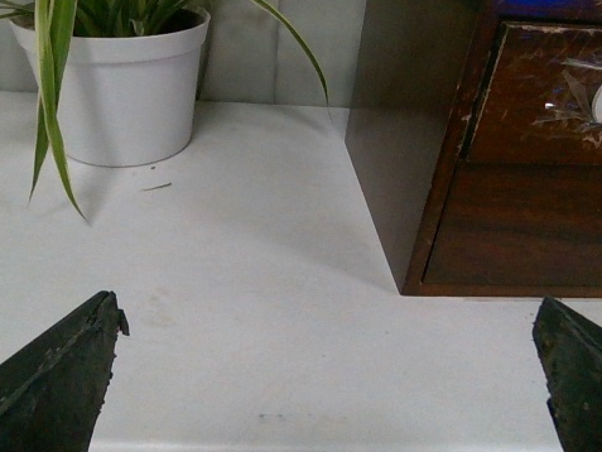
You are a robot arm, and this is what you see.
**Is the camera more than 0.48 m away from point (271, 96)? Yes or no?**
Yes.

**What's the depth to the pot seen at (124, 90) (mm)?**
432 mm.

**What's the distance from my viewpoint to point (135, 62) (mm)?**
417 mm.

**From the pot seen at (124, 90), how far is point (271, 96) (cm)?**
24.6 cm.

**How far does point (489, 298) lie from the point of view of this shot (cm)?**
37.5 cm.

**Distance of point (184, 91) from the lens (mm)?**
485 mm.

